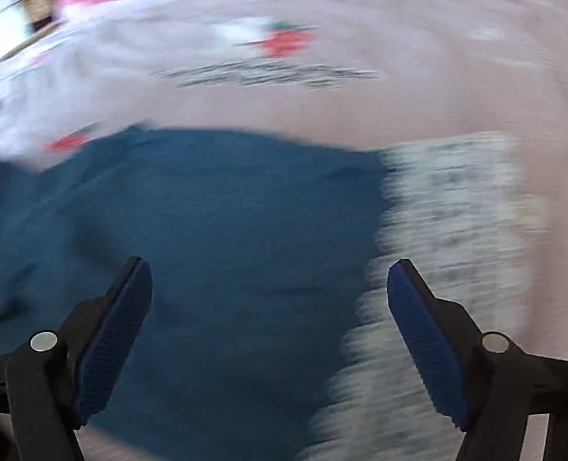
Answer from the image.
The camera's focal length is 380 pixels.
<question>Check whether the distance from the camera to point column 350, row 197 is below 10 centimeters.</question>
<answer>nope</answer>
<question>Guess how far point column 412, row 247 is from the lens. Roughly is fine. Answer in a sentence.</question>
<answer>The z-distance from the camera to point column 412, row 247 is 18 centimeters.</answer>
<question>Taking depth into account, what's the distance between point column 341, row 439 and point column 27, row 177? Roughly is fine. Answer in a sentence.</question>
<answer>A string stretched from point column 341, row 439 to point column 27, row 177 would measure 32 centimeters.</answer>
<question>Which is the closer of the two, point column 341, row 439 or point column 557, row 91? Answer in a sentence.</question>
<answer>Comparing point column 341, row 439 with point column 557, row 91, the nearer to the camera is point column 341, row 439.</answer>
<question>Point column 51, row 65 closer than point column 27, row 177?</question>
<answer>nope</answer>
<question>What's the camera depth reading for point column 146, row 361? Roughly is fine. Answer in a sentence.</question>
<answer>From where the picture was taken, point column 146, row 361 is about 17 centimeters away.</answer>
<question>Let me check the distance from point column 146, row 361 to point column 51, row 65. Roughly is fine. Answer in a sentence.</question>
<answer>A straight line from point column 146, row 361 to point column 51, row 65 would be 67 centimeters long.</answer>
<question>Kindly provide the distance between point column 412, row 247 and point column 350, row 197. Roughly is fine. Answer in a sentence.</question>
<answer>The straight-line distance between point column 412, row 247 and point column 350, row 197 is 5 centimeters.</answer>
